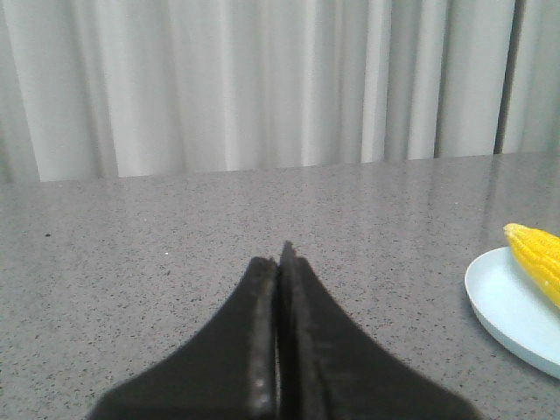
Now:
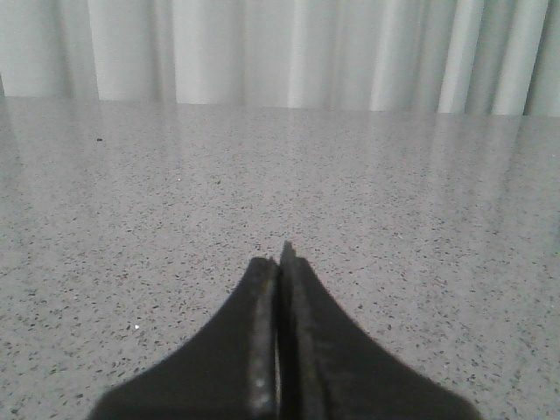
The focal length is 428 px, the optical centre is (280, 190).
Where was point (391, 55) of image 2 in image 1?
[315, 118]
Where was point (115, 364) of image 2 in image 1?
out of view
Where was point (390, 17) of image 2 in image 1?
[310, 87]
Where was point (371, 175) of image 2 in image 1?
[304, 246]
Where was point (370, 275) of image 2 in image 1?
hidden
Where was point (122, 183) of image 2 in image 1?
[76, 285]
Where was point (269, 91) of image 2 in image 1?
[207, 157]
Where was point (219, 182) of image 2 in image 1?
[168, 272]
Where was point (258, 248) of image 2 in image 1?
hidden
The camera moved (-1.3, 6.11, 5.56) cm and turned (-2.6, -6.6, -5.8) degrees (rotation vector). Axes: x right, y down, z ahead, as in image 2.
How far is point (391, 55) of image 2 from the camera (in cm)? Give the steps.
In image 1: (315, 118)
Lens distortion: small
Corrected for the turn = (315, 118) rotated by (2.6, 6.6, 5.8) degrees = (374, 103)
Parallax in y = 103 - 55 = 48 px
Pixels from centre = 103 - 190 = -87 px
Depth = (focal length · move down - pixels from centre · move ahead) / parallax = (428 · 6.11 - (-87) · 5.56) / 48 = (2615.08 - (-483.72)) / 48 = 3098.8 / 48 = 64.6 cm
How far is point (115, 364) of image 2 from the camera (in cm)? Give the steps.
In image 1: out of view, so can't triangulate
Depth by eye ≈ 19.8 cm
